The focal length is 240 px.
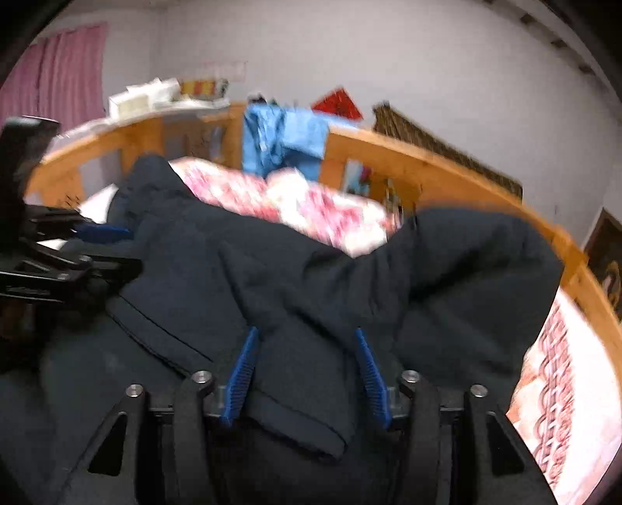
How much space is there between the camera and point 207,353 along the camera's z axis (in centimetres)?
11.9

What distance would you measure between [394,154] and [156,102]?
27.87 inches

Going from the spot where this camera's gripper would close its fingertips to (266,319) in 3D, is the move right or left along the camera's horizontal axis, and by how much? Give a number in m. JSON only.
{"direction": "left", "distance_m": 0.024}

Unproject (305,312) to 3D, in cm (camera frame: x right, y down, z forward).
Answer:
(-0.1, 2.4, 13.4)

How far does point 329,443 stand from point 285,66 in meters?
2.378

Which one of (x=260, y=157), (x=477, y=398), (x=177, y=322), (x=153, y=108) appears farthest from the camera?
(x=260, y=157)

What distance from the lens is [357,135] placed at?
14.49 inches

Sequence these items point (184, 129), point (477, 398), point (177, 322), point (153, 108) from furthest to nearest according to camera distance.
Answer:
1. point (184, 129)
2. point (153, 108)
3. point (177, 322)
4. point (477, 398)

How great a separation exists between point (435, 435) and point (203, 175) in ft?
1.535

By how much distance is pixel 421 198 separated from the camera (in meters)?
0.392

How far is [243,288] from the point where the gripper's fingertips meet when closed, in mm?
49

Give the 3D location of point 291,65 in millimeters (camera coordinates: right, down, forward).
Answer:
(-137, -1790, 1522)

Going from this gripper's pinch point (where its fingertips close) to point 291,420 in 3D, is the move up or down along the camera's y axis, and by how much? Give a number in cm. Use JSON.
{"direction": "down", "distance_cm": 3.1}

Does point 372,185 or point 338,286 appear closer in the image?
point 338,286

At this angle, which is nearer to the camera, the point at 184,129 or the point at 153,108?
the point at 153,108

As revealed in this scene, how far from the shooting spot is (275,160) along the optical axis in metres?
0.826

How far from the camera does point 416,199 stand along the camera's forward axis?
407mm

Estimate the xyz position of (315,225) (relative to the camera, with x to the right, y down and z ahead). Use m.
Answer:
(0.010, -0.056, 0.300)

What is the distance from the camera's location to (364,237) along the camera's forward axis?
279 mm

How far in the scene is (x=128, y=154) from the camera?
47.3 cm

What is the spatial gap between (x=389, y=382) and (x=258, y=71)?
249.2 centimetres

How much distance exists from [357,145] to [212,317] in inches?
14.89

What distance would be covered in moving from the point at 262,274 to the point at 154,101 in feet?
2.481

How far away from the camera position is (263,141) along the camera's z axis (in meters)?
0.782

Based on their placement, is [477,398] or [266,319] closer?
[477,398]

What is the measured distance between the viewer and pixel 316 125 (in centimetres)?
72.4

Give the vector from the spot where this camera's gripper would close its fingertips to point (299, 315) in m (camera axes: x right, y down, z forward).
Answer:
(-0.005, -0.010, 0.007)
